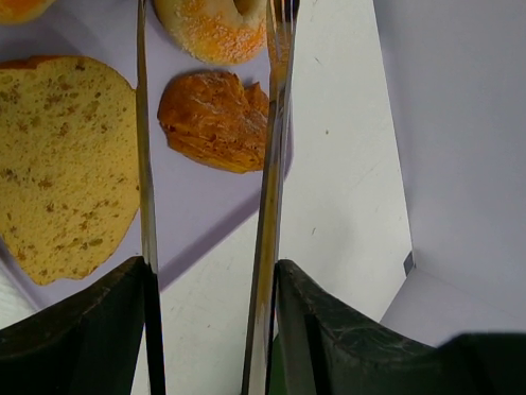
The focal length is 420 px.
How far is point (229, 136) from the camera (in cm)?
25.3
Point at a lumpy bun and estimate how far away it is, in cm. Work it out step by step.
Pixel: (212, 121)
Endpoints: (207, 166), (219, 70)
Apparent size = √((219 − 207)² + (166 − 70)²) = 97 px
Physical size ≈ 5.9 cm
Depth = focal length × physical size ÷ apparent size = 420 × 5.9 ÷ 97 = 25.5 cm
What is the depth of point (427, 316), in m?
0.962
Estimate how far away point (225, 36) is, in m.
0.216
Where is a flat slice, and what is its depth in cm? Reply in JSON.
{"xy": [53, 164], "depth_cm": 18.0}
